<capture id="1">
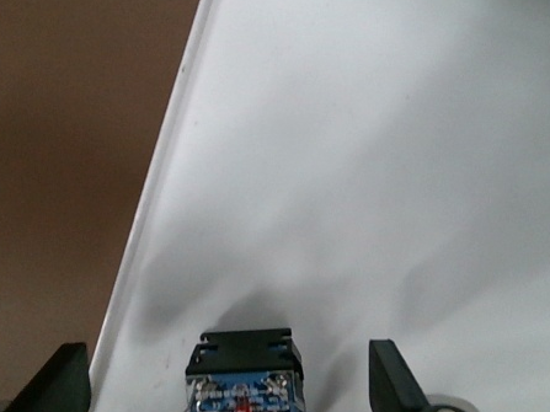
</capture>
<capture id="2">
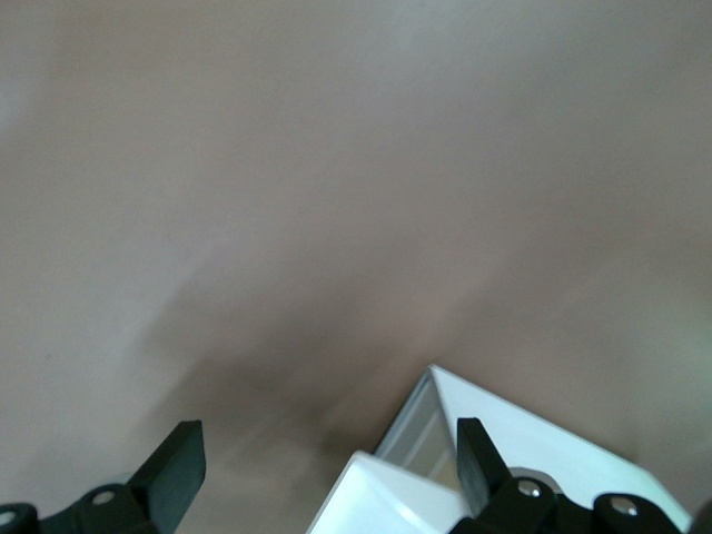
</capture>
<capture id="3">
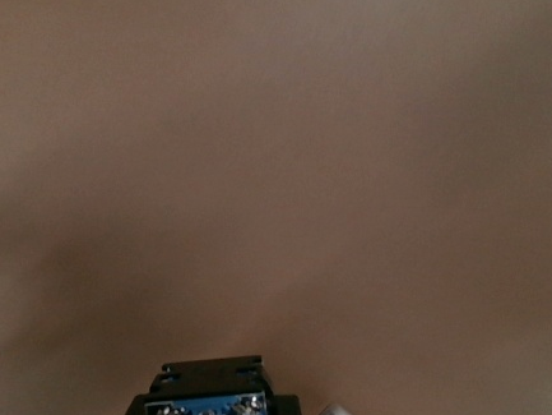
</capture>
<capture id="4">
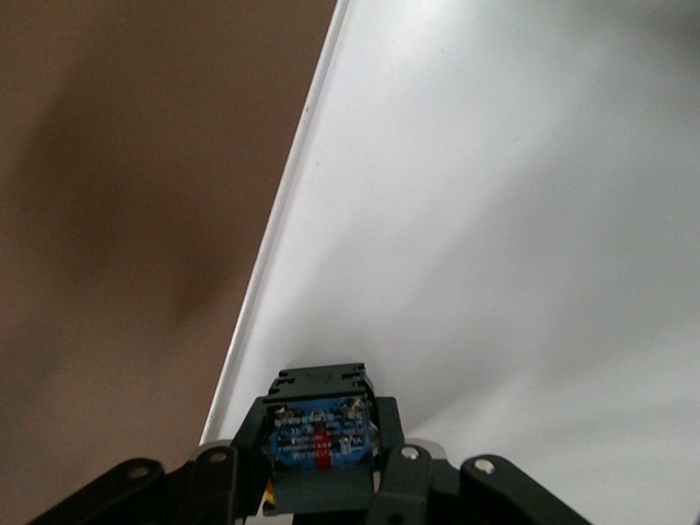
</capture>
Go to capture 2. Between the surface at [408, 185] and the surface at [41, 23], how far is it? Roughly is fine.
43 centimetres

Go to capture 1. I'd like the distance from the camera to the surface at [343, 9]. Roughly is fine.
31 centimetres

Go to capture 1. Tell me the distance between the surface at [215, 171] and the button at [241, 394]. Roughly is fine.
14 centimetres

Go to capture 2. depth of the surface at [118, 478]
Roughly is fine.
62 centimetres

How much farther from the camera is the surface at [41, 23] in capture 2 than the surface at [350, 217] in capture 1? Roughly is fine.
15 centimetres

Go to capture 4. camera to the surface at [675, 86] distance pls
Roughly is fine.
19 centimetres

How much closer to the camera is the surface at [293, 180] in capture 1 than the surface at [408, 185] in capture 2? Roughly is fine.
19 centimetres

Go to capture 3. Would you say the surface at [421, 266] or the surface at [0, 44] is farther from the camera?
the surface at [421, 266]

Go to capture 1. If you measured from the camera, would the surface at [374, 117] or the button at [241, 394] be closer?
the button at [241, 394]

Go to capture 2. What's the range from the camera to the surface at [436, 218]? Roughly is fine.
51 centimetres

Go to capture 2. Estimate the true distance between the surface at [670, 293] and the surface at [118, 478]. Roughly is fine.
79 centimetres

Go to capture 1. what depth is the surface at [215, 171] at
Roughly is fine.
31 centimetres

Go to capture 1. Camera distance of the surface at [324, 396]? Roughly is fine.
30 centimetres

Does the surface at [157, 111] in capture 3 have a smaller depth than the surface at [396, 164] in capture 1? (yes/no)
no

